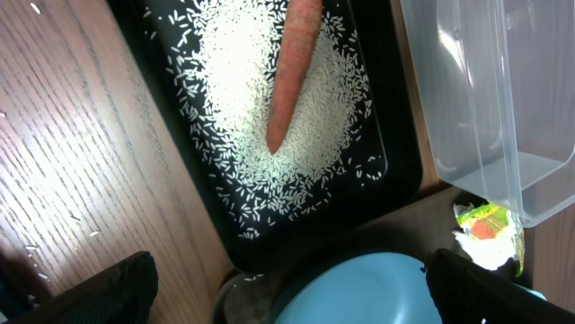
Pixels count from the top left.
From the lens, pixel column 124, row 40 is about 8.2 inches away.
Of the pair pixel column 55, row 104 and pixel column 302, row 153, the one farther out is pixel column 302, row 153.
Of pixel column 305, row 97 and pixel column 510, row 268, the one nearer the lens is pixel column 305, row 97.
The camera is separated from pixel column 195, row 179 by 9.4 inches.
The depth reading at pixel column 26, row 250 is 8.8 inches.
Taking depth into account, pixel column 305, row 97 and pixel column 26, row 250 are 9.9 inches apart.
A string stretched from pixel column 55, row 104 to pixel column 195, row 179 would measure 4.3 inches.
